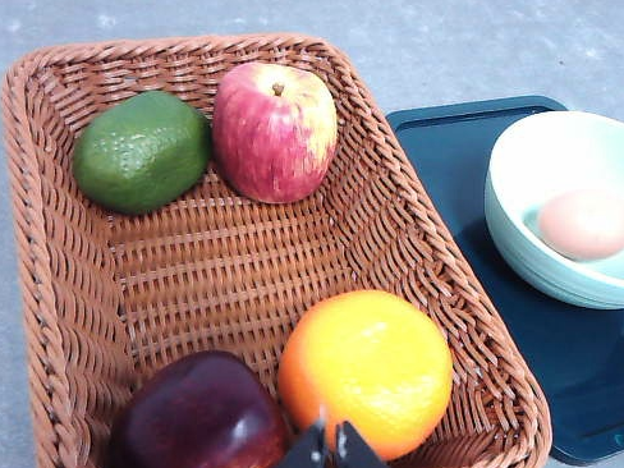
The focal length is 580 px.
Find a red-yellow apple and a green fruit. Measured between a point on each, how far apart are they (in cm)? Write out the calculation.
Red-yellow apple: at (275, 131), depth ≈ 30.4 cm
Green fruit: at (142, 152), depth ≈ 30.0 cm
Offset across the image ≈ 6.9 cm
Depth offset = 30.4 − 30.0 = 0.4 cm
Total distance = √(offset across the image² + depth offset²) = √(6.9² + 0.4²) = 6.9 cm
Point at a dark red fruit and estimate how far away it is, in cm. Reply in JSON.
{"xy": [197, 435], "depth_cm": 21.3}
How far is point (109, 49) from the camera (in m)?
0.335
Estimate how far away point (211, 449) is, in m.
0.214
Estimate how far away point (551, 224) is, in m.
0.377
